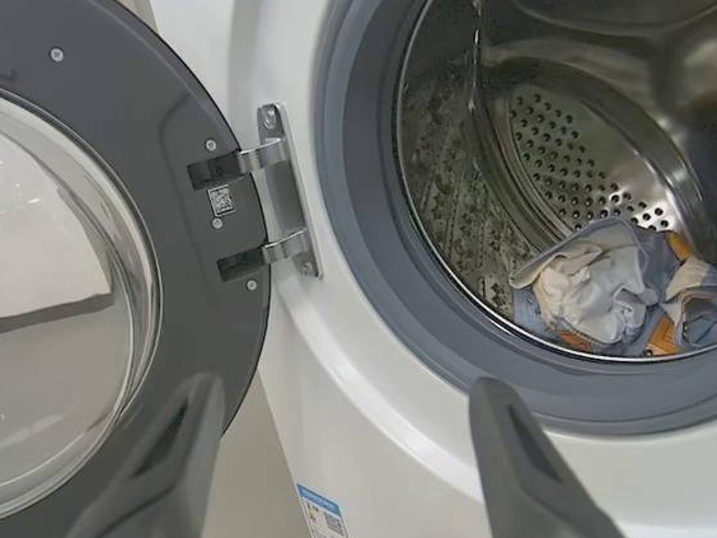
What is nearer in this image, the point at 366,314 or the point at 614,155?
the point at 366,314

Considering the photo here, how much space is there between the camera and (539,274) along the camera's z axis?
48.7 cm

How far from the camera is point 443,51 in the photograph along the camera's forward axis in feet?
2.000

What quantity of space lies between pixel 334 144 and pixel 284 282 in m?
0.136

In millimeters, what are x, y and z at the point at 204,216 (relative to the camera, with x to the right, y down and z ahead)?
(-108, -36, 434)

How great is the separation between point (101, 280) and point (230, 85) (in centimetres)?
16.4

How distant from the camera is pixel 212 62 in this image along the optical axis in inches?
17.26

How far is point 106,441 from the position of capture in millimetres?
443

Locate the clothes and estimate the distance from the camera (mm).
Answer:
(632, 294), 453 mm

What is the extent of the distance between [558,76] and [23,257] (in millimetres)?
507

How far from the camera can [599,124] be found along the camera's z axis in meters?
0.619

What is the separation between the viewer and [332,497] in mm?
602

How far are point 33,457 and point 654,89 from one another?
23.56 inches

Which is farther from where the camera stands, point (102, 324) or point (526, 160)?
point (526, 160)

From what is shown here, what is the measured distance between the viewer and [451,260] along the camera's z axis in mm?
523

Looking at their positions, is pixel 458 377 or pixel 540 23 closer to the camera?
pixel 458 377

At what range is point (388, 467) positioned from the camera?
518 mm

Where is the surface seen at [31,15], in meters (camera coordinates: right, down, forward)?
(-0.191, -0.148, 0.355)
